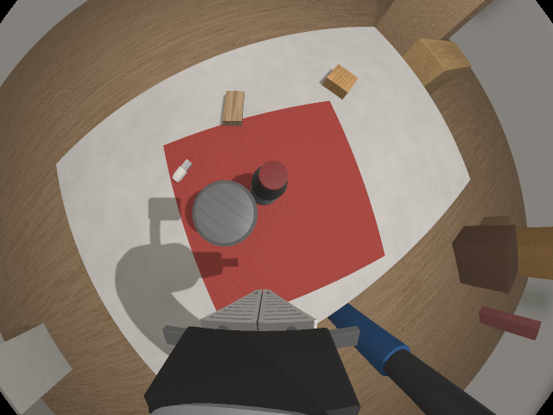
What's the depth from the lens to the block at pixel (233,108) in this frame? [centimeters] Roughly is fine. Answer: 31
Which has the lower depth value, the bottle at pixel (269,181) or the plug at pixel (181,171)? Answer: bottle
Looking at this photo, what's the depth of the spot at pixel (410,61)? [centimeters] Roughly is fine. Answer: 79
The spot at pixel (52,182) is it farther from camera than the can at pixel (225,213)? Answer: Yes
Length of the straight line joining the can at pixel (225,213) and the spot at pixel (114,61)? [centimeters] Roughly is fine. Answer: 211
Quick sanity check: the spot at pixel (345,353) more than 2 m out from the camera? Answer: No
